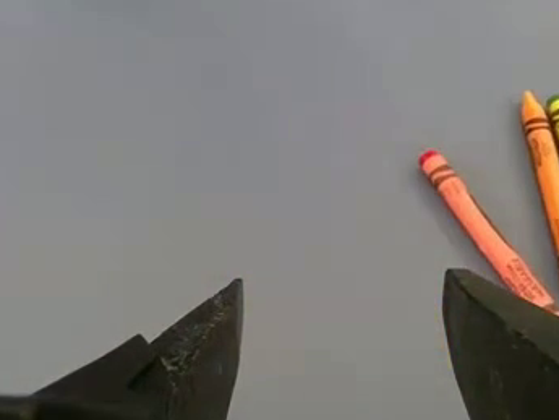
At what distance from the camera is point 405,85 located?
9.04 inches

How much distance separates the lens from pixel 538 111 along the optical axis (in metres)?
0.206

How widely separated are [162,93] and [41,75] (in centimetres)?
6.1

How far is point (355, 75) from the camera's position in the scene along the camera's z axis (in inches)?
9.23

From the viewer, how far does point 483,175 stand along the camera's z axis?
0.653 feet

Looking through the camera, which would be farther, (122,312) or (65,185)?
(65,185)

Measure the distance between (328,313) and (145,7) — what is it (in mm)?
192

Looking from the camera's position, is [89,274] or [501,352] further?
[89,274]

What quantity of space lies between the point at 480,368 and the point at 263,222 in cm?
11.4

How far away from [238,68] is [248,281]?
109mm

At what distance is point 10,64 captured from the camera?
24.9cm

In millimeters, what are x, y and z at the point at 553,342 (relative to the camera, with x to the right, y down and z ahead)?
(37, 18, 71)

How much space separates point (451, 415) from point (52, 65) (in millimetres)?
224

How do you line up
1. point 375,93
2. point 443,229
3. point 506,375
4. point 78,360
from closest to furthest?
1. point 506,375
2. point 78,360
3. point 443,229
4. point 375,93

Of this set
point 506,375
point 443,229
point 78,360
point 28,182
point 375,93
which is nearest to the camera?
point 506,375

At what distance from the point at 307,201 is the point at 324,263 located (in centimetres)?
2.7

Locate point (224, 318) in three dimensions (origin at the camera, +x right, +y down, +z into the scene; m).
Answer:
(-0.009, 0.018, 0.087)

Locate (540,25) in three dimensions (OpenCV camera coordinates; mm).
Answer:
(127, -90, 251)

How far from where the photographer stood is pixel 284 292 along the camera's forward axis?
0.572 ft

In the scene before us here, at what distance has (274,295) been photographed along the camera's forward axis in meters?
0.174

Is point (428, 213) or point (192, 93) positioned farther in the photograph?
point (192, 93)

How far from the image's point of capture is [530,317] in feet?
0.262

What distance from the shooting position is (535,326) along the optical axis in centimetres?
7.6
